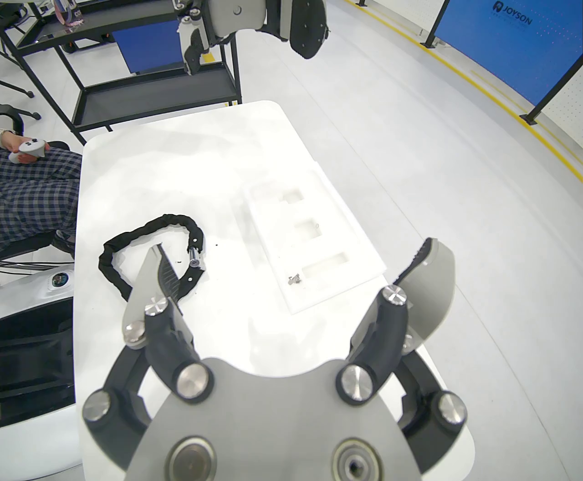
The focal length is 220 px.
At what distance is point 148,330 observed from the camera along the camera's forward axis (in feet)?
0.25

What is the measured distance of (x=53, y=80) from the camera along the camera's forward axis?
71.99 inches

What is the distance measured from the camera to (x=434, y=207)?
51.68 inches

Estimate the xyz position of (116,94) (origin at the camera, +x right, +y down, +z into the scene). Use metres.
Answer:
(-0.857, -0.716, 1.054)

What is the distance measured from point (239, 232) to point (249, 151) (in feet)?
0.81

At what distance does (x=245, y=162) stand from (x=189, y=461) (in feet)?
1.94

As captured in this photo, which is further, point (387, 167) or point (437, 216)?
point (387, 167)

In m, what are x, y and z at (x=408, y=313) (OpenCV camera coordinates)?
(0.047, 0.030, 0.079)

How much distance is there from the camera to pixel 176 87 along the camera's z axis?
3.508 feet

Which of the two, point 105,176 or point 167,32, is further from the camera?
point 167,32

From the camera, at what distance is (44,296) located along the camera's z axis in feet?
2.04

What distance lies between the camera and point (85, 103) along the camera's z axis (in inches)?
40.17

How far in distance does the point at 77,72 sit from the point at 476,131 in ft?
12.23

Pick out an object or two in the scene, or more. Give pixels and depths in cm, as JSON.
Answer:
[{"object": "cut-out", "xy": [324, 265], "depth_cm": 42.9}]

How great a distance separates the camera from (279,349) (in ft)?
1.25

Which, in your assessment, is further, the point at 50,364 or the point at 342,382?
the point at 50,364

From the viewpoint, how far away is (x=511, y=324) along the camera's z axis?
97.6 centimetres

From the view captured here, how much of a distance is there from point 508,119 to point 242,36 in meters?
2.94
